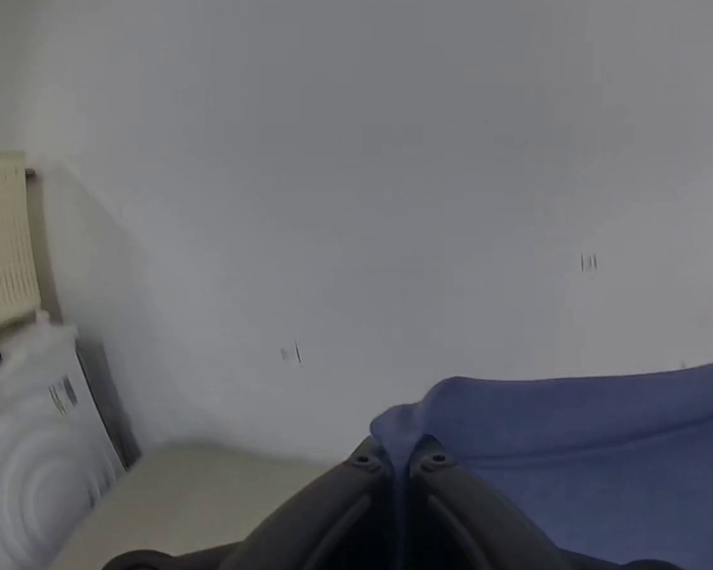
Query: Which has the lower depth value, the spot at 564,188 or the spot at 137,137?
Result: It's the spot at 564,188.
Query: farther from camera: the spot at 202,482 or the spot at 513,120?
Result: The spot at 202,482 is farther.
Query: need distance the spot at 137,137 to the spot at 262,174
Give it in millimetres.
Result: About 374 millimeters apart.
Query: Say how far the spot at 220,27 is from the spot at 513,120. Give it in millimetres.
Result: 664 millimeters
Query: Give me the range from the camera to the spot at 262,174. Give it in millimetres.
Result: 711 millimeters, roughly.
